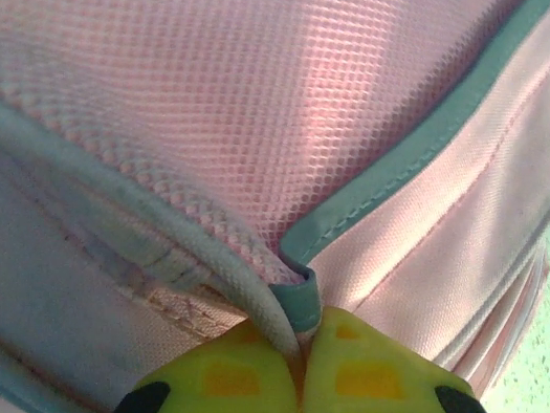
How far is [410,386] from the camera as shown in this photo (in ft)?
0.205

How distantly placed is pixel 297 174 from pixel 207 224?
2.3 centimetres

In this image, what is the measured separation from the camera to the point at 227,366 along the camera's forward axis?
7.1 cm

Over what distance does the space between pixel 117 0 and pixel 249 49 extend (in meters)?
0.025

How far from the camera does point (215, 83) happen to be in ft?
0.256

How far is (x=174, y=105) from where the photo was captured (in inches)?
3.02

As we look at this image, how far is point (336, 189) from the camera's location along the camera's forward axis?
89 millimetres

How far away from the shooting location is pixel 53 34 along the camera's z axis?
69 mm

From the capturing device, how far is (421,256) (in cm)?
11.1

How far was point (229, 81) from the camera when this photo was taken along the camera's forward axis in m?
0.079

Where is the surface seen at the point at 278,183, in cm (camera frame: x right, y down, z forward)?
(0.1, -0.5, 8.4)

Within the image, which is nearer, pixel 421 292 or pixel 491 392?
pixel 421 292

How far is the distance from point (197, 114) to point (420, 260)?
7.2 centimetres

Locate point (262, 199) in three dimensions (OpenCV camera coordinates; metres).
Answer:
(-0.002, -0.001, 0.084)

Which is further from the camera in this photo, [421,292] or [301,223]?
[421,292]

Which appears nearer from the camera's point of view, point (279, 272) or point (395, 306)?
point (279, 272)
